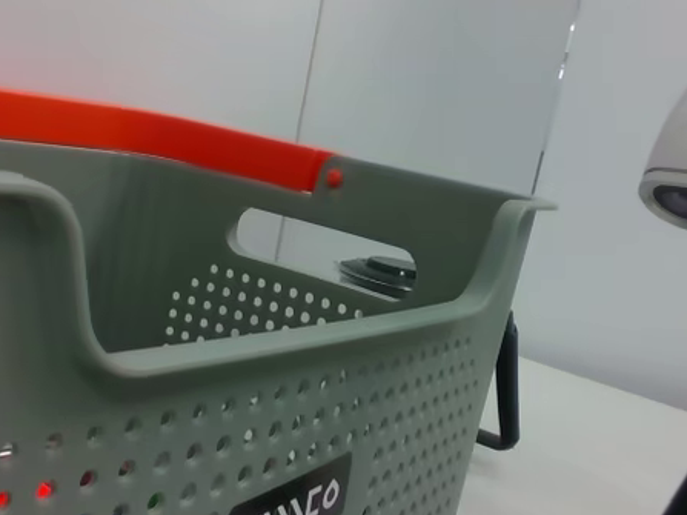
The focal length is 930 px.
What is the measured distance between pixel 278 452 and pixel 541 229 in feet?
2.508

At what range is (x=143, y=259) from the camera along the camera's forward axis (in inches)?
19.94

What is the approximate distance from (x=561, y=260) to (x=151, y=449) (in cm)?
80.6

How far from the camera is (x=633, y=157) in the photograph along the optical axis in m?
0.927

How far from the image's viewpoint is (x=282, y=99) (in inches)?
24.80

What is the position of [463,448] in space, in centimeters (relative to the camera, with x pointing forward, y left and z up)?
(37.8, -4.8, -7.7)

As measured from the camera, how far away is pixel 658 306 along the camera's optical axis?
0.925 m

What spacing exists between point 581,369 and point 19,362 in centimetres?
85.4

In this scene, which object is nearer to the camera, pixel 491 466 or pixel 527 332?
pixel 491 466

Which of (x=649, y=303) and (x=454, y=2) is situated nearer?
(x=454, y=2)

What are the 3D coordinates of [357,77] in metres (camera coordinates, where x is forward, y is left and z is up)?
(0.691, -0.010, 0.132)

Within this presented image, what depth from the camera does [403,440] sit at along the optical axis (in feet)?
1.037

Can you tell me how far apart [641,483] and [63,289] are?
571 millimetres

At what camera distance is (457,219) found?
424 millimetres

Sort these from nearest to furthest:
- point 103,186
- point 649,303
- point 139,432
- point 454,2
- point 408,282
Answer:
point 139,432 < point 103,186 < point 408,282 < point 454,2 < point 649,303

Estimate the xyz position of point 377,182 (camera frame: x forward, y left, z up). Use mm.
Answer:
(451, -16, 36)

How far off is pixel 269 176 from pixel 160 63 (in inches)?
4.22

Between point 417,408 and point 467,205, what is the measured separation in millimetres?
130

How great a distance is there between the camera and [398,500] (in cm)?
32.6

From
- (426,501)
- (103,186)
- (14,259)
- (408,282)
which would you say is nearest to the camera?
(14,259)

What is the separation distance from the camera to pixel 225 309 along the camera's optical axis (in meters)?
0.496

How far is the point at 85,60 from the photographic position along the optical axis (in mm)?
490

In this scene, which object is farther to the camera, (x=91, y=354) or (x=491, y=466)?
(x=491, y=466)
